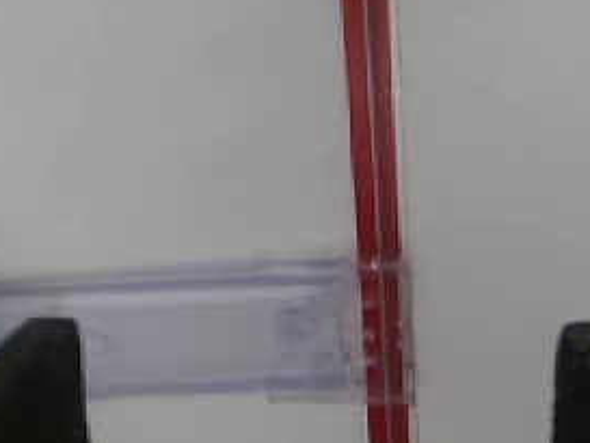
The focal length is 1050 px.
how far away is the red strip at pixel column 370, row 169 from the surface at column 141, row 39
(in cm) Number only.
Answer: 6.0
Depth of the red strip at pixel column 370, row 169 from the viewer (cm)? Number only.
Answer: 24.5
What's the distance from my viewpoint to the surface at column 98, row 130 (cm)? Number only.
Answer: 24.4
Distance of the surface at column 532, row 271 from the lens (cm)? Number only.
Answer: 25.5
